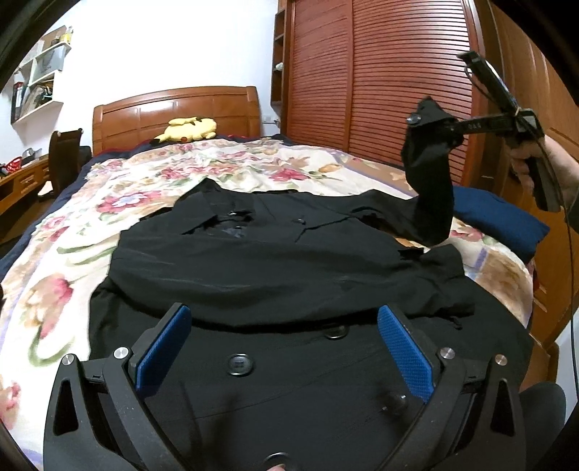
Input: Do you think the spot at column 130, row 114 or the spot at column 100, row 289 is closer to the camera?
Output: the spot at column 100, row 289
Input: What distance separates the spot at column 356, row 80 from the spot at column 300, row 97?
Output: 54.6 cm
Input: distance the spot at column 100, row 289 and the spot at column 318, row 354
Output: 26.4 cm
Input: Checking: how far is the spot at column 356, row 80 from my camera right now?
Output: 87.4 cm
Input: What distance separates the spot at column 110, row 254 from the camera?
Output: 30.9 cm
